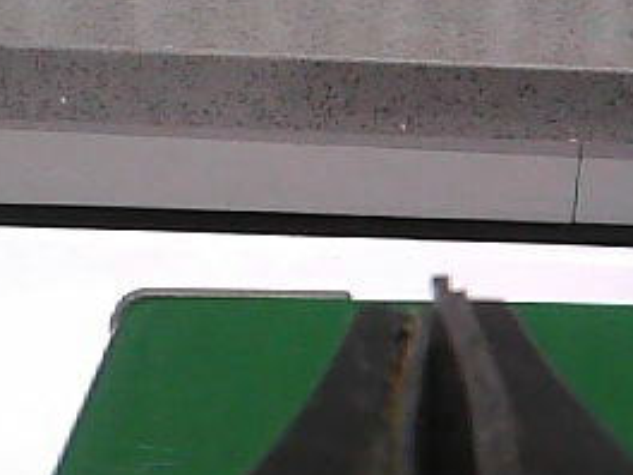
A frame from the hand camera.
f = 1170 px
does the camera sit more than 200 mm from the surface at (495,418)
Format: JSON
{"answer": false}
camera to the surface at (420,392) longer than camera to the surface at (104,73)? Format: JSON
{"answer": false}
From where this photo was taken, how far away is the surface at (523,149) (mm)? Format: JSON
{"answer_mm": 577}
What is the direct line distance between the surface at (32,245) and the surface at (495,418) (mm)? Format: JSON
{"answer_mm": 528}
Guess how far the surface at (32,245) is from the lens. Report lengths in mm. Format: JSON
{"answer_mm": 600}
